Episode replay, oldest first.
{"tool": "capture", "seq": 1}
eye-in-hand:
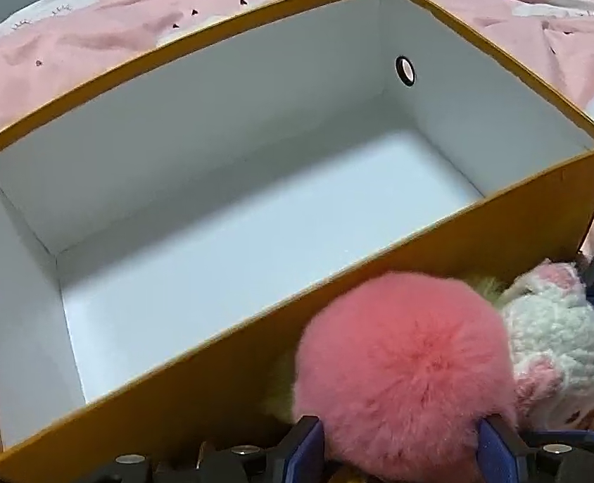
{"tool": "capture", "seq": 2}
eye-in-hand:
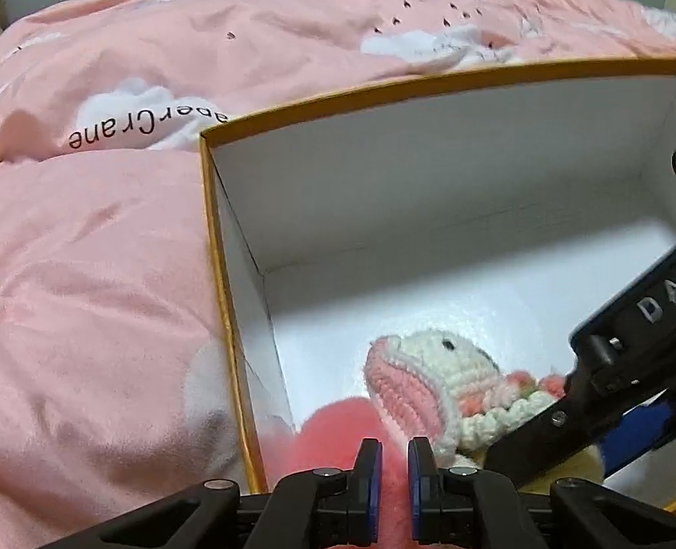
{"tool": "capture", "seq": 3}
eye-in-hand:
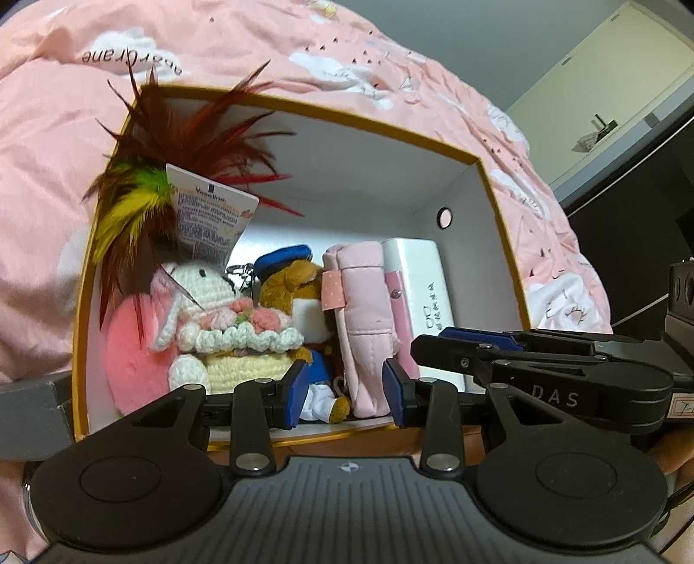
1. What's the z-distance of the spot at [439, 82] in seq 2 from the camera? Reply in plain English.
Maybe 237 millimetres.
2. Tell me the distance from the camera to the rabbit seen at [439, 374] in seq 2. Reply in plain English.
I'd estimate 189 millimetres.
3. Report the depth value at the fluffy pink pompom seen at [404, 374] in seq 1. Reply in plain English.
It's 144 millimetres away.
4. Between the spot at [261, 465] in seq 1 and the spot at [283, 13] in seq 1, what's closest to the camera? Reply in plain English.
The spot at [261, 465] in seq 1, by the look of it.
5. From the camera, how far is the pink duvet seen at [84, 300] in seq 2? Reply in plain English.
About 213 millimetres.
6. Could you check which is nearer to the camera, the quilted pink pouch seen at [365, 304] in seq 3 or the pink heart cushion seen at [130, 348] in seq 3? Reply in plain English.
The pink heart cushion sits closer.
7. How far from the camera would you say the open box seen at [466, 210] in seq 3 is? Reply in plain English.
That's 304 millimetres.
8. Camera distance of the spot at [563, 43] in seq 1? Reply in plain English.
436 millimetres from the camera.
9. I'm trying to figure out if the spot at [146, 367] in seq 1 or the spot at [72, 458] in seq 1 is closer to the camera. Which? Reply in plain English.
The nearer one is the spot at [72, 458] in seq 1.
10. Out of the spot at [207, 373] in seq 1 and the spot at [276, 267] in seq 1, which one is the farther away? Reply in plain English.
Farther: the spot at [276, 267] in seq 1
